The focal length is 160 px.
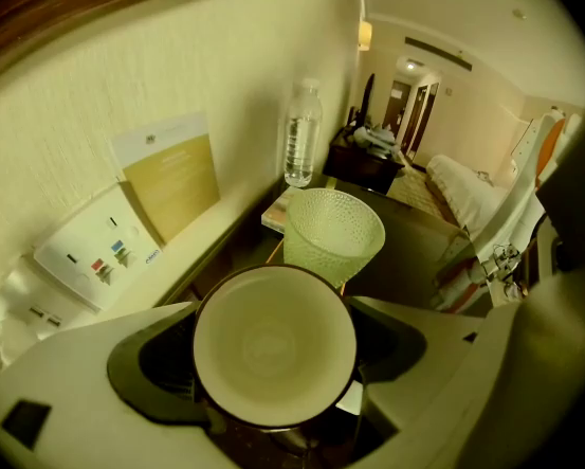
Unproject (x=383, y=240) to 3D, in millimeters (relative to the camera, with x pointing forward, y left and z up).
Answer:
(112, -67, -5)

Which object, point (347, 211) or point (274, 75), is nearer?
point (347, 211)

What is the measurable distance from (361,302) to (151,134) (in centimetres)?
20.1

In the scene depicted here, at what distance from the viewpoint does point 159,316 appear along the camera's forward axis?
0.211ft

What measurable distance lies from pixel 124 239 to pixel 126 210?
0.028 metres

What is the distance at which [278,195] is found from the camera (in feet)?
1.126

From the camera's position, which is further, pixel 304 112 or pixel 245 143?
pixel 304 112

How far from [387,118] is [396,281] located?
4.330 m

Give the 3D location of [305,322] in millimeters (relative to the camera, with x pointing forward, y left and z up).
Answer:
(95, -9, -55)

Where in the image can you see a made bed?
(468,182)

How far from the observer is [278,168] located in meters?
0.369

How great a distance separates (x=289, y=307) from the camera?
0.097m

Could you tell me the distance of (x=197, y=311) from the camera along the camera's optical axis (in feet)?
0.252

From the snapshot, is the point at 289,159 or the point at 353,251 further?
the point at 289,159

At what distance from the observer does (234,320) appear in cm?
8.8

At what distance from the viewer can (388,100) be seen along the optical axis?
2.577 meters

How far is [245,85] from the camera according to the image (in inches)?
6.15

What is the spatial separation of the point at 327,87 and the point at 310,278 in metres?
0.742
